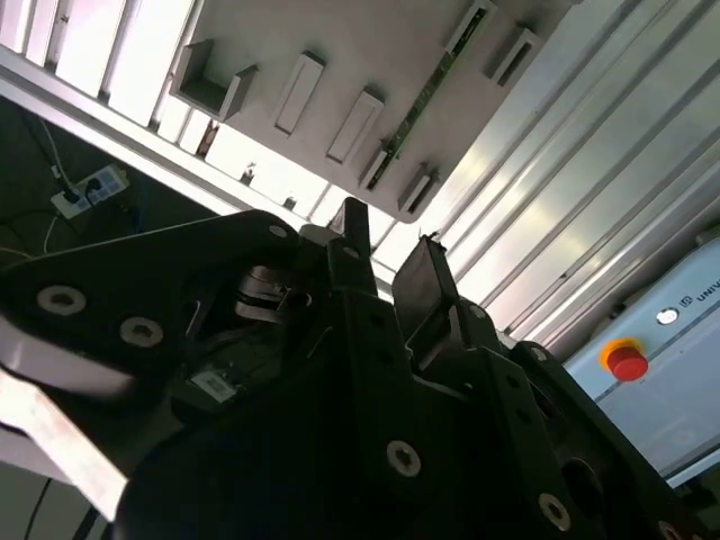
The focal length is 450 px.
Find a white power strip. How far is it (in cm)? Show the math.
Position in the image: (110, 179)
Opposite edges: (83, 179), (96, 203)
Size in the image = sqrt((96 - 83)^2 + (203 - 179)^2) = 27 px
Physical size ≈ 7.4 cm
Depth = focal length * physical size / size in the image = 450 * 7.4 / 27 = 123.3 cm
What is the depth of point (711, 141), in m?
0.33
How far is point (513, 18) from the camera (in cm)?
28.7
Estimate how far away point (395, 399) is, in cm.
7.3
